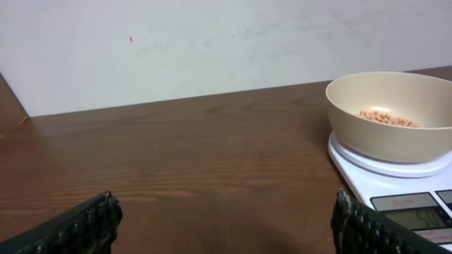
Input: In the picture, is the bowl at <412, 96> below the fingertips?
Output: nope
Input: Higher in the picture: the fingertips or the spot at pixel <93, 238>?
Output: the fingertips
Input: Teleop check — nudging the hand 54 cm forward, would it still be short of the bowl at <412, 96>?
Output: nope
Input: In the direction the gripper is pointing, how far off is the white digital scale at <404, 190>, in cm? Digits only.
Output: 13.0
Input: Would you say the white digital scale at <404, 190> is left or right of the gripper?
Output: right
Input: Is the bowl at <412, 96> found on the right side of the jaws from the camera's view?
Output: yep
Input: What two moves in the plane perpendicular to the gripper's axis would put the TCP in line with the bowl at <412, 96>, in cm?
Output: right by 27.0 and down by 3.3
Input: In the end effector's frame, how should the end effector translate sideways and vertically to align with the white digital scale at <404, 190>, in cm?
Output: right by 20.1 and down by 10.5
